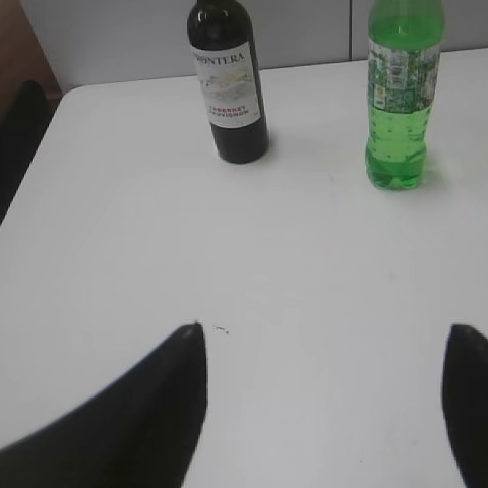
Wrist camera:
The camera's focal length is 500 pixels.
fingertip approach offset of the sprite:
310 millimeters
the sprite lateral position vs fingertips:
65 millimeters to the right
